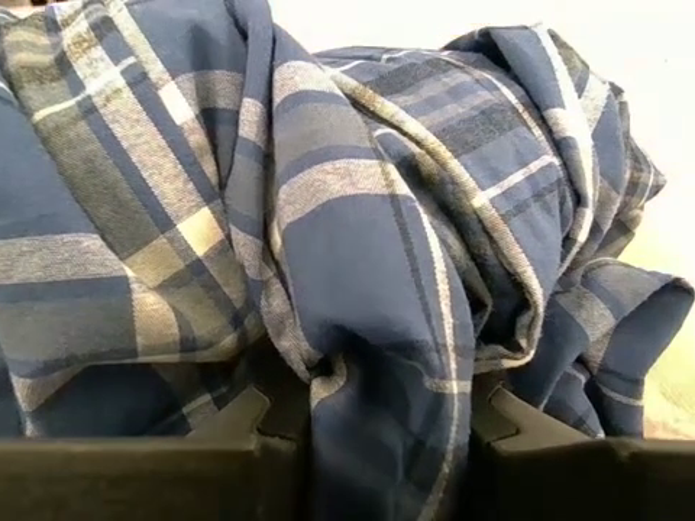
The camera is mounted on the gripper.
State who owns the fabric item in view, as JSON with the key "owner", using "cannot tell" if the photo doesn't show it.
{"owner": "cannot tell"}
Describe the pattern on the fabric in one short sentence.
The fabric has a plaid pattern of blue, grey, white and tan bands.
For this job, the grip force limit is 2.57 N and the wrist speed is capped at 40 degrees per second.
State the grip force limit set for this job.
2.57 N
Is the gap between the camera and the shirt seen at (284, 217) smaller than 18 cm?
Yes
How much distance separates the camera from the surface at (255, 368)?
I'd estimate 9.2 cm.
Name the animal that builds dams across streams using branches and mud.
The beaver
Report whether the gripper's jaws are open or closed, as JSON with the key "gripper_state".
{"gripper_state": "open"}
